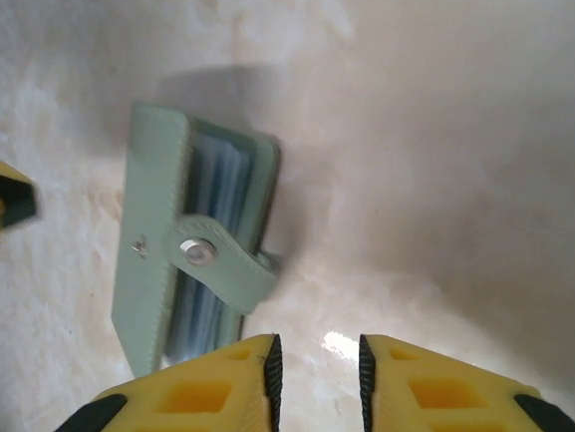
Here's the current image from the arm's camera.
Tell me whether the card holder at (169, 243) sits left of the fingers.
1. No 2. Yes
2. Yes
how far in front of the tool tip is the card holder at (169, 243), along the approach
1. 1.3 inches 2. 0.3 inches 3. 0.6 inches 4. 2.7 inches
1. 1.3 inches
up or down, end-effector frame, gripper line to the card holder at (169, 243), how far
Report lengths in inches.
up 0.4 inches
